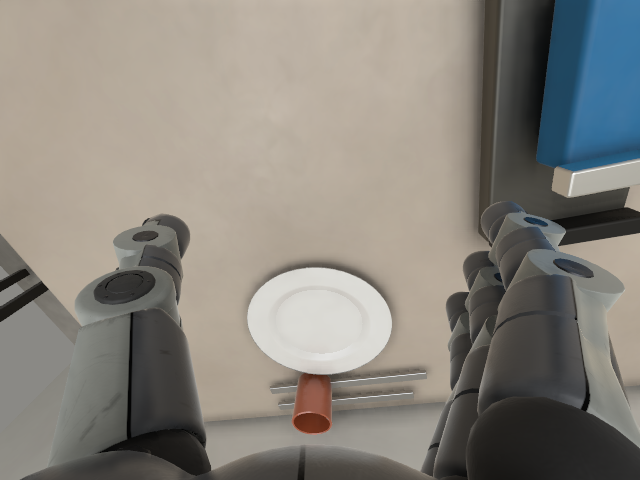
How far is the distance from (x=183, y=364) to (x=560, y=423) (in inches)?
3.31

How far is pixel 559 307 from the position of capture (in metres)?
0.062

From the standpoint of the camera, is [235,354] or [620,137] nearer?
[620,137]

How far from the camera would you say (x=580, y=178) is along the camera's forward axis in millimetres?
230

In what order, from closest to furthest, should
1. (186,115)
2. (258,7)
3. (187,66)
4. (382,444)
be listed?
1. (258,7)
2. (187,66)
3. (186,115)
4. (382,444)

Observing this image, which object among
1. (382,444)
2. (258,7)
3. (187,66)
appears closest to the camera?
(258,7)

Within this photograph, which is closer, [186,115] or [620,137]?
[620,137]

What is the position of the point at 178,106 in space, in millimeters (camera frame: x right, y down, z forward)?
(-178, -168, 339)

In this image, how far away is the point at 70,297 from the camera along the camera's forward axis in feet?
1.658

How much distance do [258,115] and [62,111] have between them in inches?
10.12

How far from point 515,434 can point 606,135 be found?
0.317 metres

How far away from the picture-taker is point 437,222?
39.4cm

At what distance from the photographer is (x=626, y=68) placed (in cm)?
21.2

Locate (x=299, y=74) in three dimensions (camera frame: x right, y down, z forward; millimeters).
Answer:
(-24, -194, 316)

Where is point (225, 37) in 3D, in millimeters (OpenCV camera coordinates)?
(-106, -227, 303)

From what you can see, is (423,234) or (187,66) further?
(423,234)

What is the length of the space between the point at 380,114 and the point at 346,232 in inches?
6.54

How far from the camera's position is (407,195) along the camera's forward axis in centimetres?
37.7

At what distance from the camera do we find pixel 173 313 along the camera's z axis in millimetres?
101

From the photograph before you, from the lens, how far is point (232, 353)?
55.4 cm

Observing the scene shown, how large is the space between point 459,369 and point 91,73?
475mm

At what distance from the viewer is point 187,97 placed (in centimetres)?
33.4

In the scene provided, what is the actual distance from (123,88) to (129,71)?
0.074 ft
